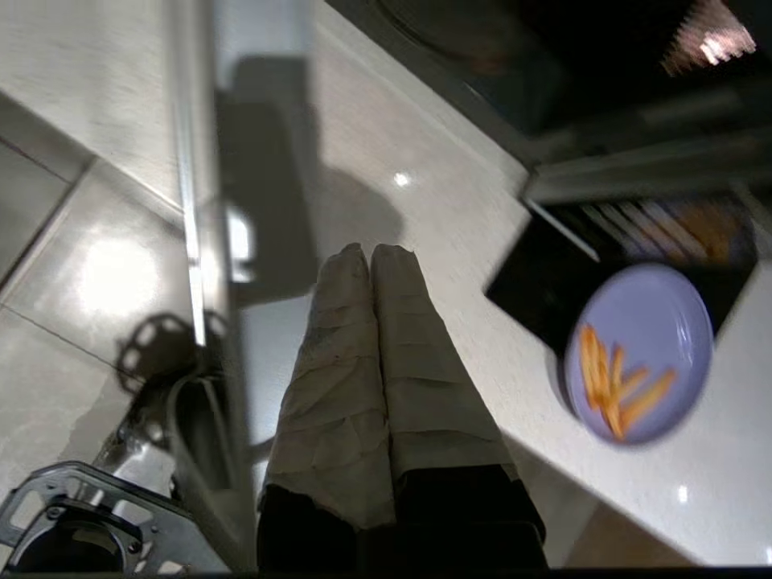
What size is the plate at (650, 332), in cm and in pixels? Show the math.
Real size ≈ 19.6 cm
Edges: (599, 436), (680, 273)
Size in pixels = √((680 − 599)² + (436 − 273)²) = 182 px
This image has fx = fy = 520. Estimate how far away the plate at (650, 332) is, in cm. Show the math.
Distance = focal length × real size / size in pixels = 520 × 19.6 / 182 = 56.0 cm
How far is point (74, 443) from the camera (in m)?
1.17
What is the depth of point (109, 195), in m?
1.15
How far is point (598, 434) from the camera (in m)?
0.55
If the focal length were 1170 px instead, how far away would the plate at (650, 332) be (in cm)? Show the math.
Distance = focal length × real size / size in pixels = 1170 × 19.6 / 182 = 126.0 cm
